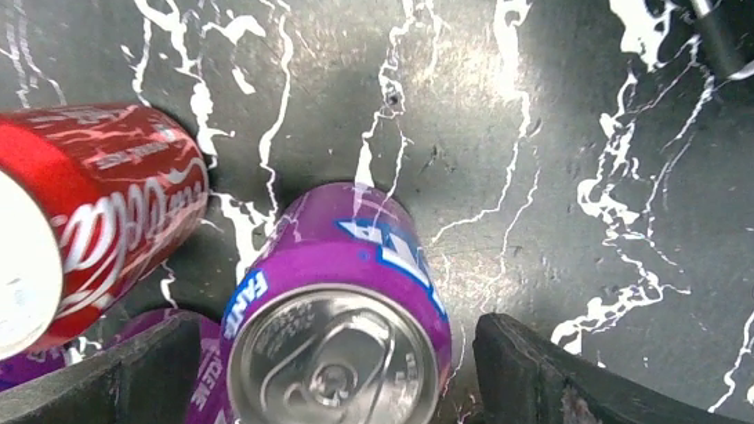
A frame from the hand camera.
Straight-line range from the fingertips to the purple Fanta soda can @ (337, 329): 0.7 in.
